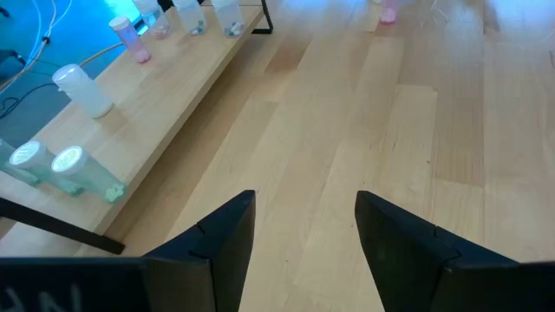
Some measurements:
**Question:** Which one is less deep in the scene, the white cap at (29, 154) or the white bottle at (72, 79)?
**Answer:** The white cap.

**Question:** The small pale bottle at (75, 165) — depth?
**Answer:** 22.9cm.

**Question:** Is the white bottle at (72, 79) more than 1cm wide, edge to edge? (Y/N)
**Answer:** Y.

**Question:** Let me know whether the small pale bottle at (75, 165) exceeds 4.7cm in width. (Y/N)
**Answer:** N.

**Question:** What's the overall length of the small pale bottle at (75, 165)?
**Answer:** 6.7cm.

